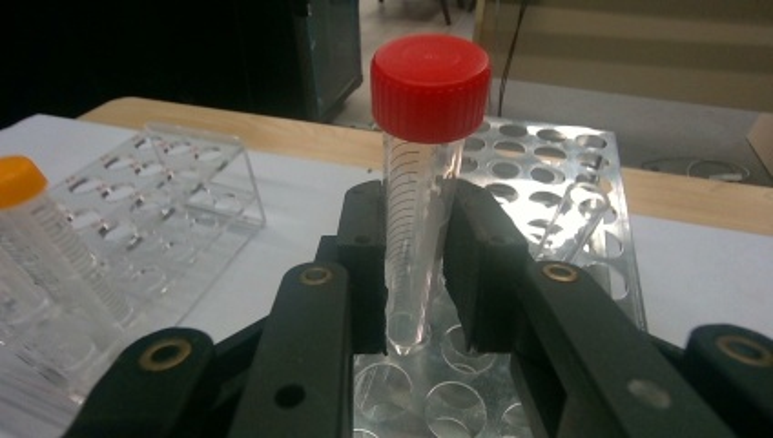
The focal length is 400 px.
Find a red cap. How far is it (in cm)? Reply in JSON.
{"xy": [431, 68], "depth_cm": 6.0}
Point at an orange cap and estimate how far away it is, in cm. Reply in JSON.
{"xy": [22, 179], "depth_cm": 14.5}
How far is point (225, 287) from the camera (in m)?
0.257
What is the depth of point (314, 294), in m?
0.066
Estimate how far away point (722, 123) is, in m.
1.853
